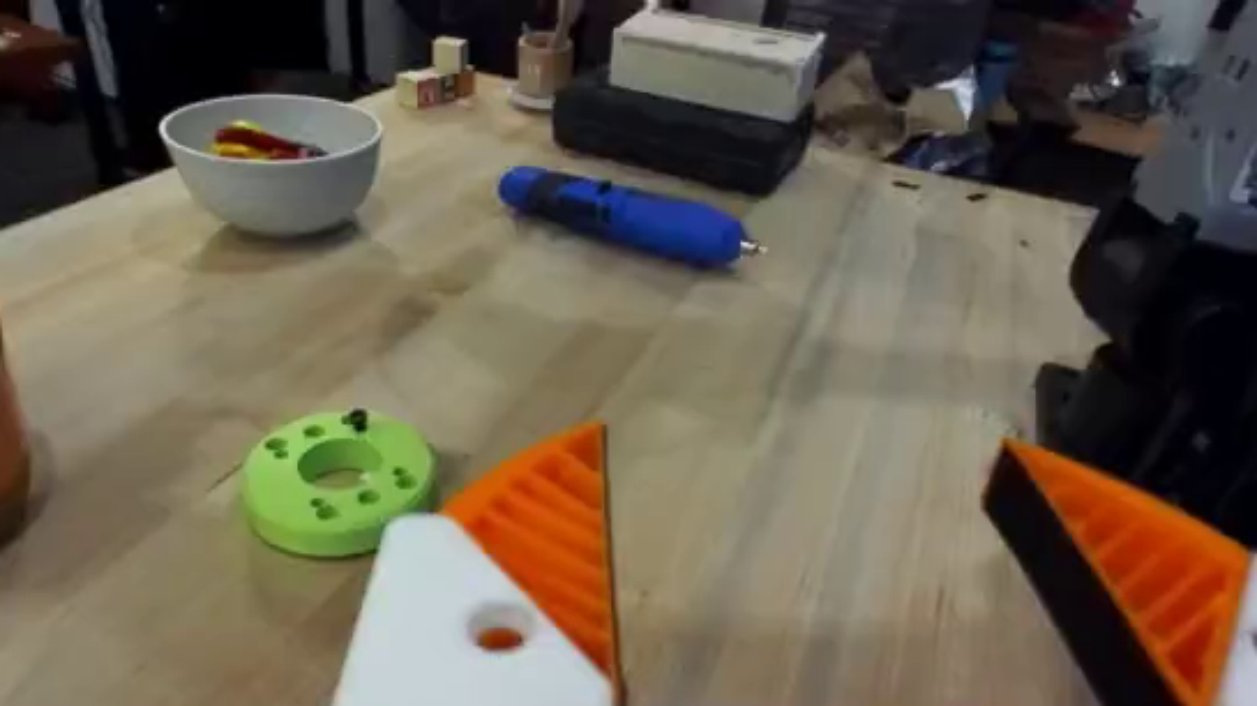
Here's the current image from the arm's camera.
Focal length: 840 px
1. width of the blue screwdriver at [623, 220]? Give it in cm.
4.6 centimetres.
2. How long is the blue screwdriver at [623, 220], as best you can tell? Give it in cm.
21.7 centimetres.
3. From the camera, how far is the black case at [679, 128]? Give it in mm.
781 millimetres.
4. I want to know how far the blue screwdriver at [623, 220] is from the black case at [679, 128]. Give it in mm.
186 millimetres.
